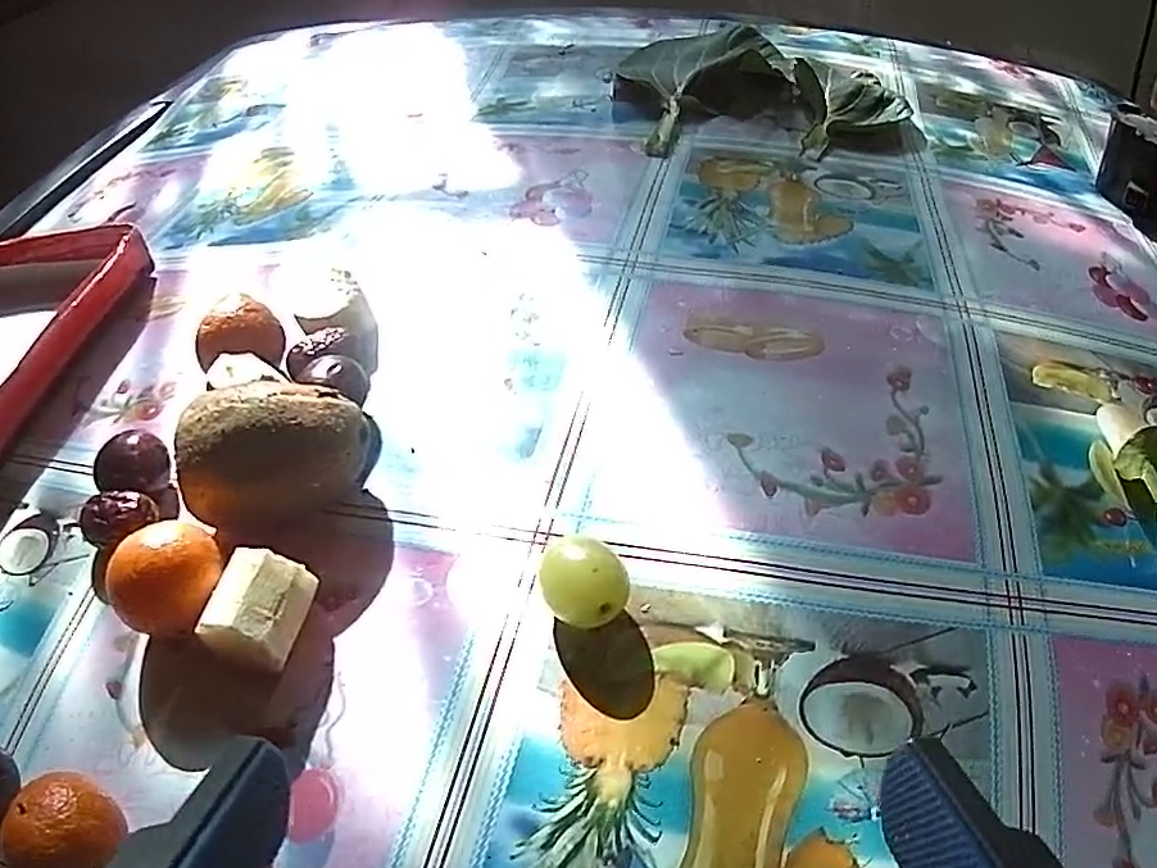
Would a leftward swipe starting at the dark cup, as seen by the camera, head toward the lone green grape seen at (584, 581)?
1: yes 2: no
1
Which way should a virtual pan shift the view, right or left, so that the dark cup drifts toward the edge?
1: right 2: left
2
